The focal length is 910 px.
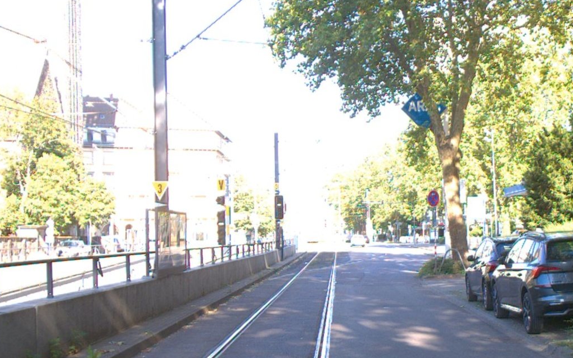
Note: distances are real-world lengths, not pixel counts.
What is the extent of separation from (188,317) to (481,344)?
5.92 m

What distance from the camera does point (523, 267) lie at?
14.5 m

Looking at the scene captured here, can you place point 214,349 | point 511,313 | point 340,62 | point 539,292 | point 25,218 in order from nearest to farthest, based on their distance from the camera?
point 214,349
point 539,292
point 511,313
point 340,62
point 25,218

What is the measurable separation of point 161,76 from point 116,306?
6030mm

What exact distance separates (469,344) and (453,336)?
33.7 inches

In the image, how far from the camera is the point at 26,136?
7911 centimetres

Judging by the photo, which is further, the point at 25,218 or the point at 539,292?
the point at 25,218

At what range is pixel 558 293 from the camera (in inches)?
525

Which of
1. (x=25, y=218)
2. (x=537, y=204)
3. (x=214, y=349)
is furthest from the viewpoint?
(x=25, y=218)

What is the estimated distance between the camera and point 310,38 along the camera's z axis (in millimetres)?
37626

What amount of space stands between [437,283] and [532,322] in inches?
516

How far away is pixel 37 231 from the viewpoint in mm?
75127

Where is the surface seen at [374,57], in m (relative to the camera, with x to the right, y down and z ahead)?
(3.65, -4.80, 37.81)

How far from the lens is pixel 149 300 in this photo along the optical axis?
15600 millimetres

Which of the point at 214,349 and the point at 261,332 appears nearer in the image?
the point at 214,349

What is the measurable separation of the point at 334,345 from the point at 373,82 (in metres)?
30.3

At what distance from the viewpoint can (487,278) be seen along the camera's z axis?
61.3 feet

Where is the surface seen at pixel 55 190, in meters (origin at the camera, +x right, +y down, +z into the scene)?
(-16.70, 0.88, 67.86)

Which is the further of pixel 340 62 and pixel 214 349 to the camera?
pixel 340 62

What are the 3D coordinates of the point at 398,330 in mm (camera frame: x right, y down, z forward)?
(1781, 2287, 14217)

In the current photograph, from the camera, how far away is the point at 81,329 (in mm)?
11354

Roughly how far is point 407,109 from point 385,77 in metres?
5.45

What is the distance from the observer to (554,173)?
42.6 meters
